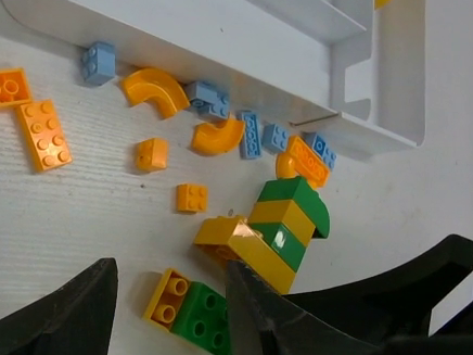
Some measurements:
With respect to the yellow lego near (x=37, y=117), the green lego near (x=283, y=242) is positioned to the right in the frame.
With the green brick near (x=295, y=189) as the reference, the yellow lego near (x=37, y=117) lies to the left in the picture.
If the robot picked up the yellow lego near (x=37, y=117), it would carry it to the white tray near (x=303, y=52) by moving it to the right in the frame.
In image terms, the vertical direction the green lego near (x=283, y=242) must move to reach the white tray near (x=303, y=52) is up.
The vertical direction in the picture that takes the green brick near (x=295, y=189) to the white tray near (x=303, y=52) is up.
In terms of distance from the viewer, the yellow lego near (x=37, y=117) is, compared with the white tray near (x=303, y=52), closer.
